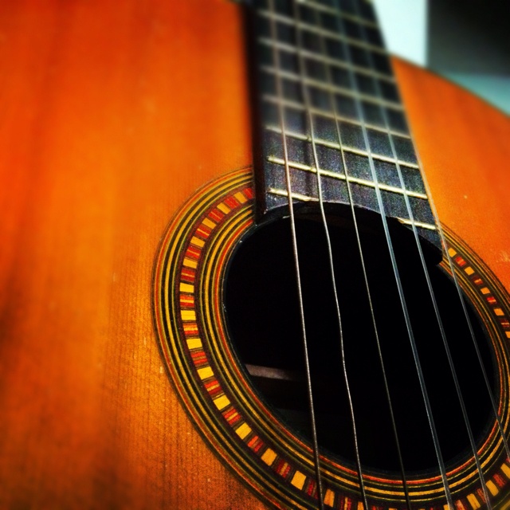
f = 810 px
what is distance of the fret located at x=357, y=194 to the camera
30.8cm

I wonder if point x=287, y=336 is further away from the camera than point x=302, y=115.
yes

does the fret wire located at x=348, y=178 exceed 10cm in distance from the camera
yes

Please compare point x=455, y=183 and point x=113, y=66 and say which is nearer to the camera.
point x=113, y=66

